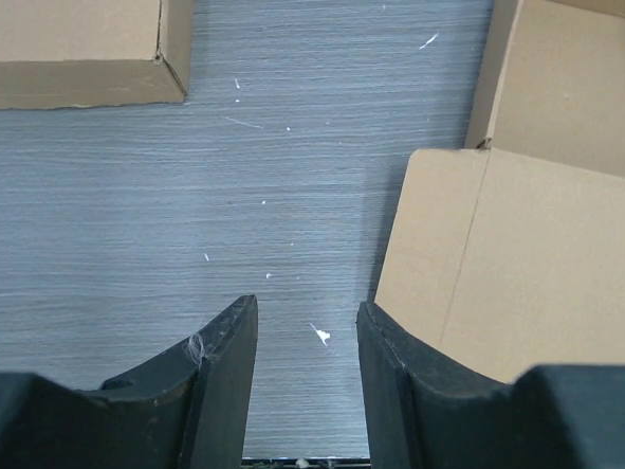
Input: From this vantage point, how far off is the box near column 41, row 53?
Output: 326 millimetres.
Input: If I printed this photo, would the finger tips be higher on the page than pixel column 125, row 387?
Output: Yes.
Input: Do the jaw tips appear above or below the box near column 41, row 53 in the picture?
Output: Below.
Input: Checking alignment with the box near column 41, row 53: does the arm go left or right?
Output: Left.
